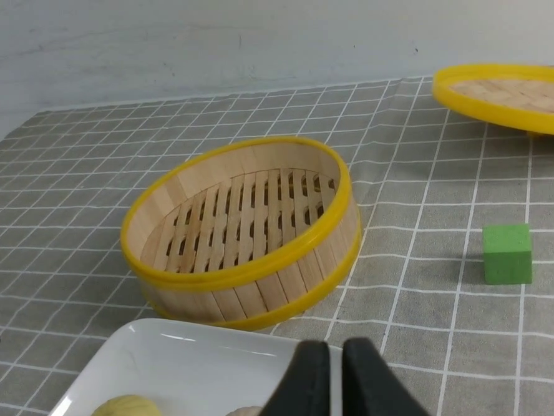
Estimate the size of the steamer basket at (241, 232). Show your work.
Actual span ~ 20.1 cm
Edge pixels: (138, 279), (352, 194)
Apparent span = sqrt((352 - 138)**2 + (279 - 194)**2) = 230 px
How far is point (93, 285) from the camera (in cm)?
60.2
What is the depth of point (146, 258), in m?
0.524
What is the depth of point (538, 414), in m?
0.368
